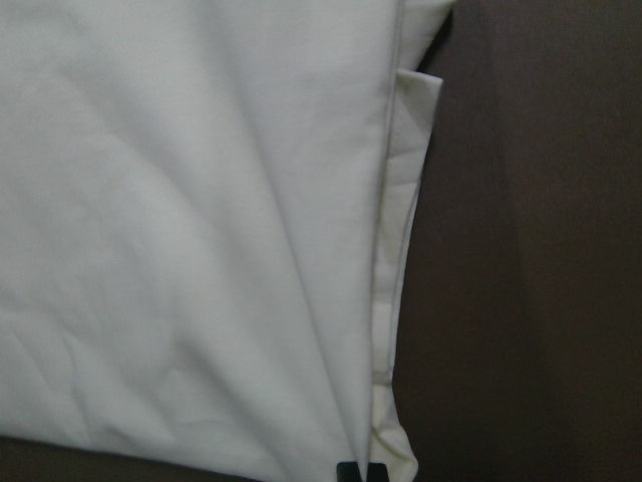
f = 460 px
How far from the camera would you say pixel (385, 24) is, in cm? 17.4 centimeters.
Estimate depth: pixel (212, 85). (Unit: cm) 19.7 centimeters.
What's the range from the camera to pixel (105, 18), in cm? 20.8 centimeters.
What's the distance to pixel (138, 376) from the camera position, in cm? 21.6 centimeters.
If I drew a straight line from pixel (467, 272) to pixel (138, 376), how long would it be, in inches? 6.1 inches.
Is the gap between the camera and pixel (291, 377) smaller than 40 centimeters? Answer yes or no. Yes.
